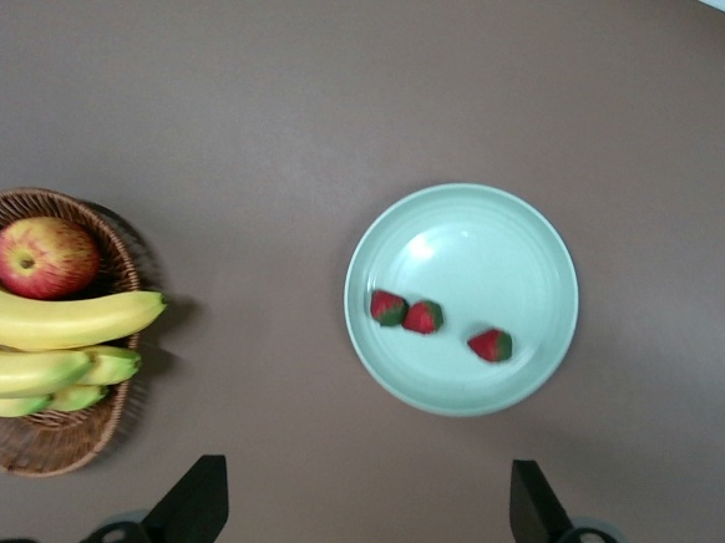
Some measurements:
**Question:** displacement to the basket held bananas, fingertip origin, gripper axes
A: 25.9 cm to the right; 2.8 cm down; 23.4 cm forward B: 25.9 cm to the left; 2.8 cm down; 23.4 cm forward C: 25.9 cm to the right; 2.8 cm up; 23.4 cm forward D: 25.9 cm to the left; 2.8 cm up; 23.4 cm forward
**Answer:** D

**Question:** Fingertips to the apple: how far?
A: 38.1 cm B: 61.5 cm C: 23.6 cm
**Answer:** A

